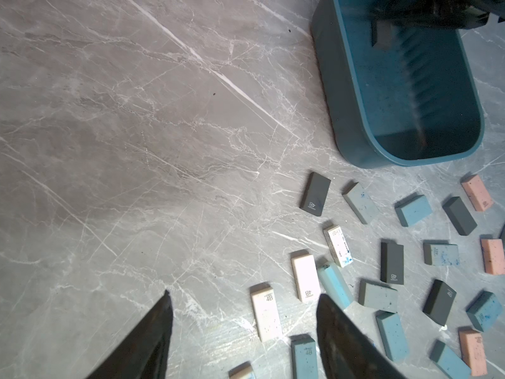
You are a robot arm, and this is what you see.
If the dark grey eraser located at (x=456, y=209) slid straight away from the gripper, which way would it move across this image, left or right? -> right
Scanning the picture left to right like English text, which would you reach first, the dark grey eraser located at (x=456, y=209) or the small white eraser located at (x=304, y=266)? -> the small white eraser
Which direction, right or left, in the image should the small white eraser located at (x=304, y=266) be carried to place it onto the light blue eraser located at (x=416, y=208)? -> right
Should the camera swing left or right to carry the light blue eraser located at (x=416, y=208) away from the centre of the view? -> left
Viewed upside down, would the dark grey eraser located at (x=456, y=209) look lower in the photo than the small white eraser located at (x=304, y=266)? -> yes
